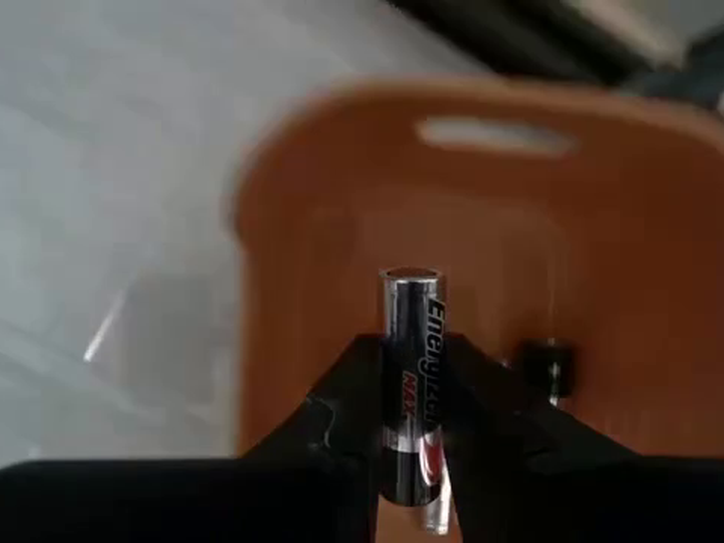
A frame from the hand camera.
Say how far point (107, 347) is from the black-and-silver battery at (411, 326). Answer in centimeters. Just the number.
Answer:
9.0
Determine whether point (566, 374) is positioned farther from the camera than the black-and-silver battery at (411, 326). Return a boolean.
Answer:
True
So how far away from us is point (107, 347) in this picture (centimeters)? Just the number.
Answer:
13.6
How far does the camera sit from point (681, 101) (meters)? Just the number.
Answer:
0.123
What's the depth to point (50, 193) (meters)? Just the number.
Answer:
0.132
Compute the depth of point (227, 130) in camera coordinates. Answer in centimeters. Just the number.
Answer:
13.8
